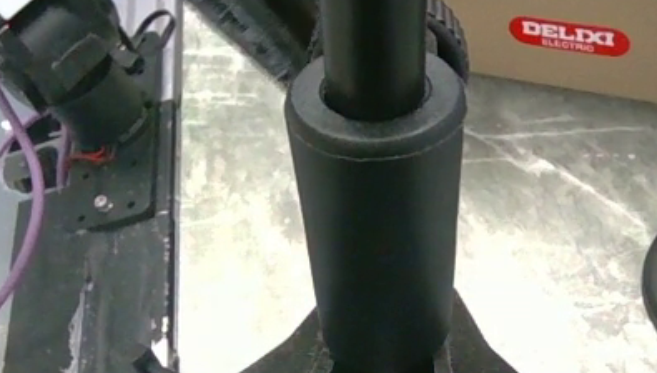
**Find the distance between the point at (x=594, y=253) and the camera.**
about 43.3 centimeters

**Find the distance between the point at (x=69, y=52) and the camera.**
about 51.9 centimeters

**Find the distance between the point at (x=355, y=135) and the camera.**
about 7.1 centimeters

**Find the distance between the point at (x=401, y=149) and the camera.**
about 7.1 centimeters

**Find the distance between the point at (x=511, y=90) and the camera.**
about 52.6 centimeters

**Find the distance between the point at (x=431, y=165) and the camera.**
about 7.4 centimeters

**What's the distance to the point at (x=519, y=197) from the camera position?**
about 47.3 centimeters

